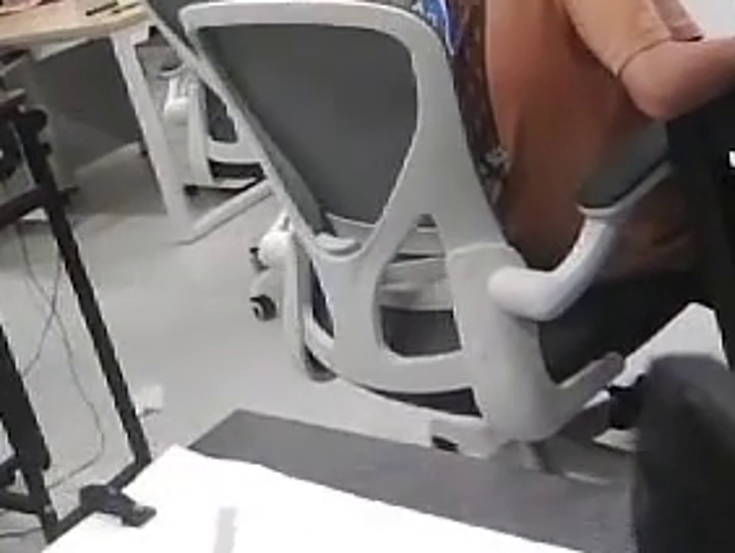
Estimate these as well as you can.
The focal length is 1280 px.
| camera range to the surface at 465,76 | 1.64 m. |
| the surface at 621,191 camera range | 1.61 m. |
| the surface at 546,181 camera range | 1.73 m. |
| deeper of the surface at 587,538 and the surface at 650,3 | The surface at 650,3. |
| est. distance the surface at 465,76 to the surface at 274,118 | 0.29 m. |
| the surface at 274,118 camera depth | 1.77 m. |
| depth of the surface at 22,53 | 4.07 m. |
